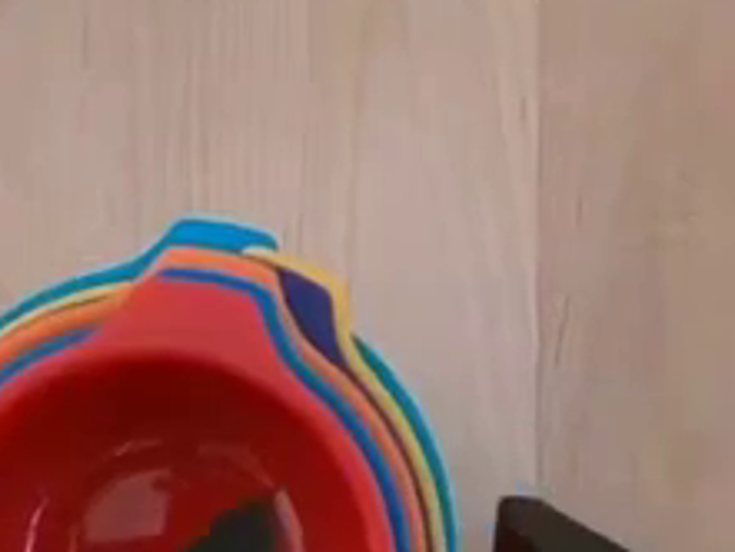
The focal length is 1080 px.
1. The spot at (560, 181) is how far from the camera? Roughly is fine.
roughly 0.22 m
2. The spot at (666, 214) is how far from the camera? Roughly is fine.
roughly 0.22 m
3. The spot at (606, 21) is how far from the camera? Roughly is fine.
roughly 0.23 m
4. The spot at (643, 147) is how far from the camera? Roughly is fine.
roughly 0.22 m
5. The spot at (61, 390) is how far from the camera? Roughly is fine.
roughly 0.13 m
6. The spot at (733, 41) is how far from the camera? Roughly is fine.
roughly 0.23 m
